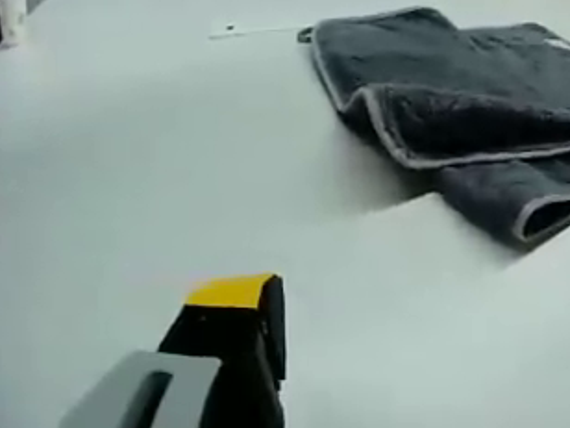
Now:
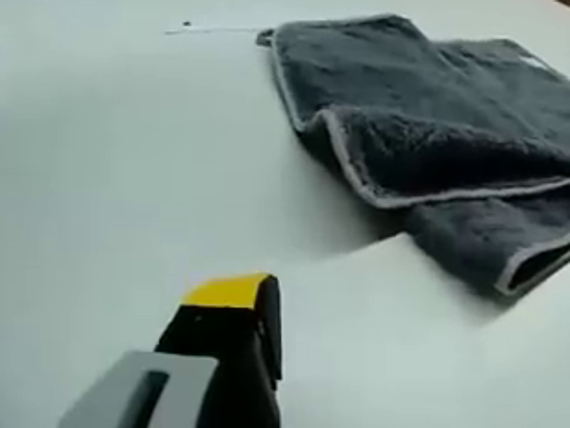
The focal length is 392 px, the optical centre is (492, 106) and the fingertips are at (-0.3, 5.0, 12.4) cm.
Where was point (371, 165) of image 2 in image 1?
[404, 132]
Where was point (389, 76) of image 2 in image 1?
[421, 62]
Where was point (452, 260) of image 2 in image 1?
[475, 212]
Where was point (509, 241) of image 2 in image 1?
[525, 192]
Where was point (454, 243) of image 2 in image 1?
[474, 196]
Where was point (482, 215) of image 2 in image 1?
[502, 173]
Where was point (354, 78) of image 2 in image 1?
[388, 64]
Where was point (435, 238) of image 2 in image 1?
[460, 194]
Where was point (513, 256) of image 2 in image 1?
[528, 203]
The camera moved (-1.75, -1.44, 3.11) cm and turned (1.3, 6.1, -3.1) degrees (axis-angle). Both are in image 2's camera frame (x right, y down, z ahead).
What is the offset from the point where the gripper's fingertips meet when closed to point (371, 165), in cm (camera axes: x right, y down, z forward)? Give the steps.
Match in image 1: (404, 132)
Lens distortion: too large to triangulate
Depth by eye ~ 20.2 cm
Right of the camera ~ -6.5 cm
Down from the camera ~ 3.2 cm
From the fingertips = (right, down, depth) - fingertips = (-6.5, 3.2, 20.2) - (-0.3, 5.0, 12.4) = (-6.2, -1.8, 7.8) cm
Would the fingertips close on that exact spot? no
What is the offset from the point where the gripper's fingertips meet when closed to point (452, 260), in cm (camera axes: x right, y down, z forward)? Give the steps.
Match in image 1: (475, 212)
Lens distortion: too large to triangulate
Depth by eye ~ 20.3 cm
Right of the camera ~ -2.2 cm
Down from the camera ~ 8.4 cm
From the fingertips = (right, down, depth) - fingertips = (-2.2, 8.4, 20.3) - (-0.3, 5.0, 12.4) = (-1.9, 3.4, 7.9) cm
Would the fingertips close on that exact spot? no
